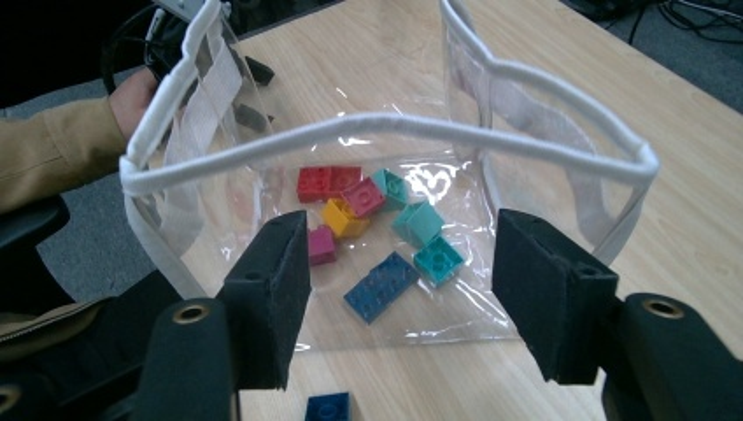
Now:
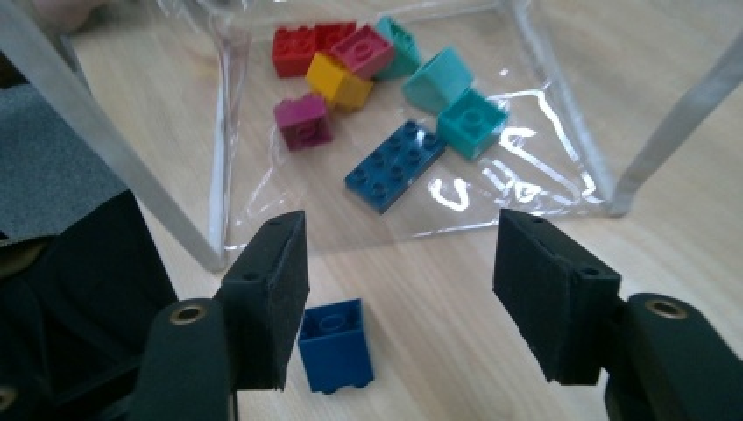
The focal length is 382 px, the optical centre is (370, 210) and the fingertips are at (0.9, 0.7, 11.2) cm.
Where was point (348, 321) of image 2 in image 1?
[339, 411]
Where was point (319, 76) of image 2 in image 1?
[331, 216]
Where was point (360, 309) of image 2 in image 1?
[347, 400]
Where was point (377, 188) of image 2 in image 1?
[367, 304]
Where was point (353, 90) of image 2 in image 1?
[355, 227]
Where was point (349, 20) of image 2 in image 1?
[356, 165]
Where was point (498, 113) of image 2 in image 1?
[458, 257]
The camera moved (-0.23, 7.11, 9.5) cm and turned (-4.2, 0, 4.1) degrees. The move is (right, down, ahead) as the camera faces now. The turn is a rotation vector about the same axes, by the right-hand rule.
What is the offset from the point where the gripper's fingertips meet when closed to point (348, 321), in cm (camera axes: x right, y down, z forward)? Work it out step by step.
Match in image 1: (339, 411)
Lens distortion: small
Without the rotation = (339, 411) rotated by (4.2, 0, -4.1) degrees = (353, 378)
Parallax in y = 378 - 321 = 57 px
Pixels from centre = 378 - 210 = 168 px
Depth = (focal length × move down - pixels from centre × move ahead) / parallax = (382 × 7.11 - 168 × 9.5) / 57 = (2716.02 - 1596) / 57 = 1120.02 / 57 = 19.6 cm
Right of the camera = (x - centre x) × depth / focal length = (348 - 370) × 19.6 / 382 = -1.1 cm
Down from the camera = (y - centre y) × depth / focal length = (321 - 210) × 19.6 / 382 = 5.7 cm
Offset = (right, down, depth) - fingertips = (-1.1, 5.7, 19.6) - (0.9, 0.7, 11.2) = (-2.0, 5.0, 8.4) cm
Between the fingers? no
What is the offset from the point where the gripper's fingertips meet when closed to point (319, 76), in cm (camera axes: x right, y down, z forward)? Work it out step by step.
Match in image 1: (331, 216)
Lens distortion: small
Without the rotation = (331, 216) rotated by (4.2, 0, -4.1) degrees = (330, 191)
Parallax in y = 191 - 76 = 115 px
Pixels from centre = 191 - 210 = -19 px
Depth = (focal length × move down - pixels from centre × move ahead) / parallax = (382 × 7.11 - (-19) × 9.5) / 115 = (2716.02 - (-180.5)) / 115 = 2896.52 / 115 = 25.2 cm
Right of the camera = (x - centre x) × depth / focal length = (319 - 370) × 25.2 / 382 = -3.4 cm
Down from the camera = (y - centre y) × depth / focal length = (76 - 210) × 25.2 / 382 = -8.8 cm
Offset = (right, down, depth) - fingertips = (-3.4, -8.8, 25.2) - (0.9, 0.7, 11.2) = (-4.3, -9.5, 14.0) cm
Between the fingers? no
